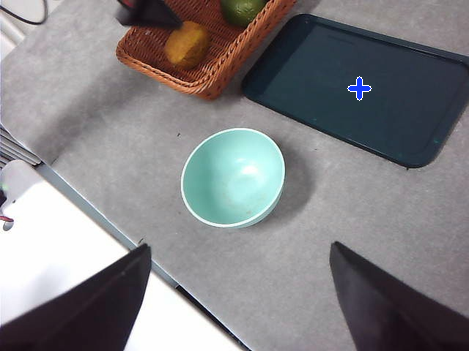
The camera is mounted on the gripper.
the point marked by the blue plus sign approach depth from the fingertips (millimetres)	332
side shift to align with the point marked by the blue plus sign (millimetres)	152 to the right
